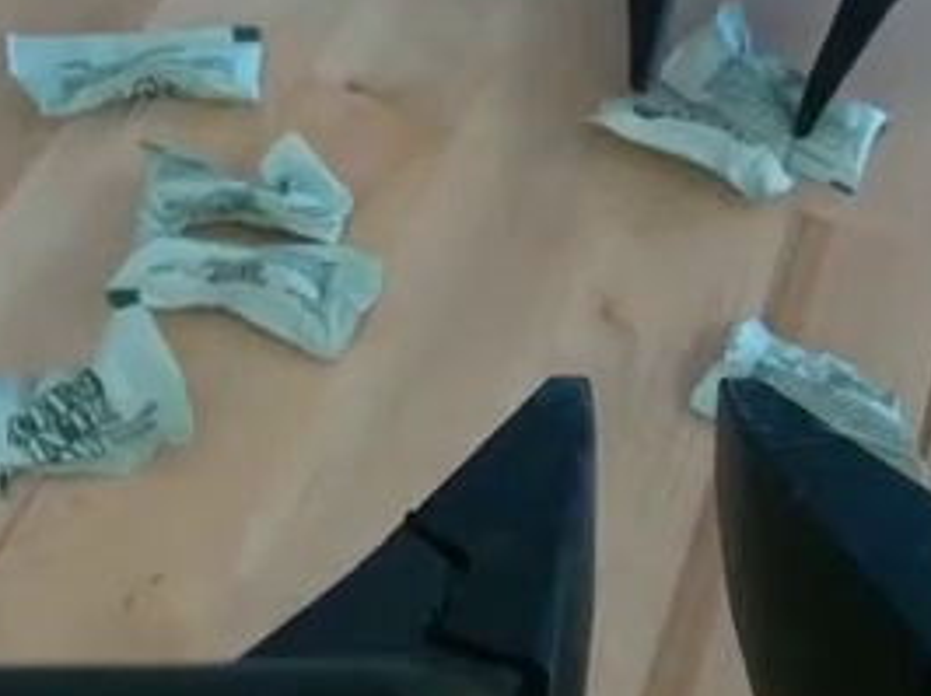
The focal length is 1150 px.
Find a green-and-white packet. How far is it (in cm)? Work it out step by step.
Pixel: (302, 288)
Opposite edges: (147, 245), (365, 312)
Span in pixels = sqrt((365 - 147)^2 + (312 - 245)^2) = 228 px
True span ≈ 4.9 cm
Depth = focal length * true span / span in pixels = 1150 * 4.9 / 228 = 24.7 cm
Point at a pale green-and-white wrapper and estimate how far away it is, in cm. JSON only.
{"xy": [68, 421], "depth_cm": 23.5}
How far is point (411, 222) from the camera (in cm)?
27.9
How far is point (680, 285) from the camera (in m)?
0.28
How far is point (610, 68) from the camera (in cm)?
31.0
